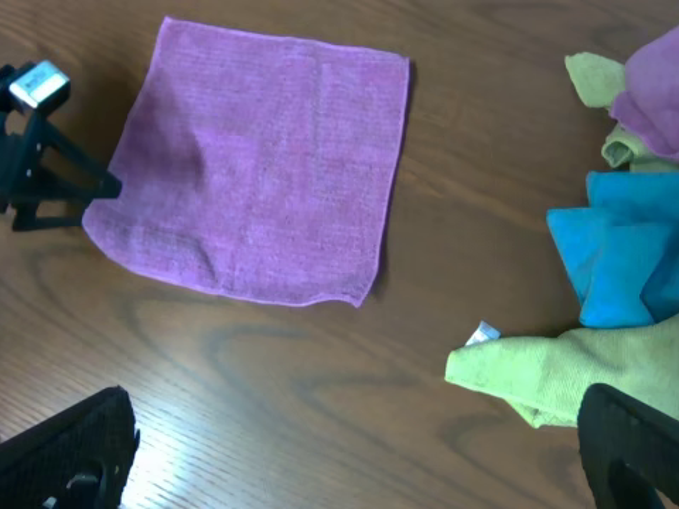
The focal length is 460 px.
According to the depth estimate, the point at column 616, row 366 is 365 millimeters from the camera.
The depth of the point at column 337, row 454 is 410 millimeters.
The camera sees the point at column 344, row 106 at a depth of 500 millimeters.
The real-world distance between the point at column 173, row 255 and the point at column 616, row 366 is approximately 407 millimeters.
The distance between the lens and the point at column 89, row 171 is 363 millimeters.
